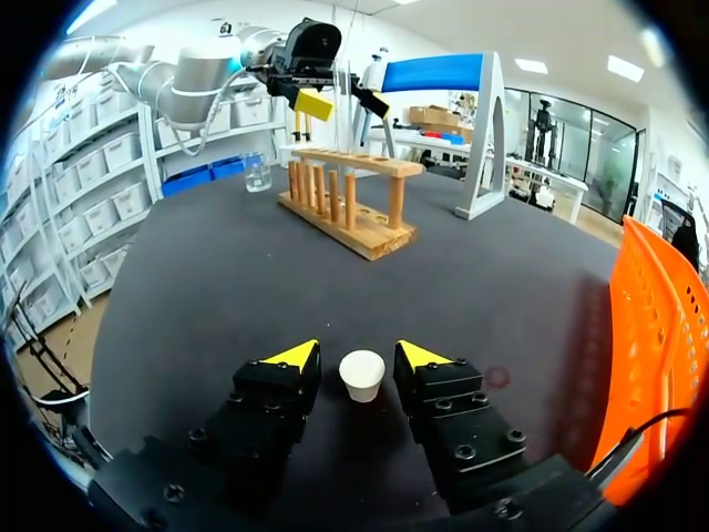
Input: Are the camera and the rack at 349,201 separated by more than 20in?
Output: no
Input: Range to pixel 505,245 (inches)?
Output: approximately 9.5in
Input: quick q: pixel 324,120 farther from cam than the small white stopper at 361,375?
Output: yes
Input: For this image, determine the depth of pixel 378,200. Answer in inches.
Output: approximately 14.6in
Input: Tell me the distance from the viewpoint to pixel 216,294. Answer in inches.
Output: approximately 7.0in
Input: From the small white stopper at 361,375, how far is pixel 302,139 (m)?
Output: approximately 2.219m
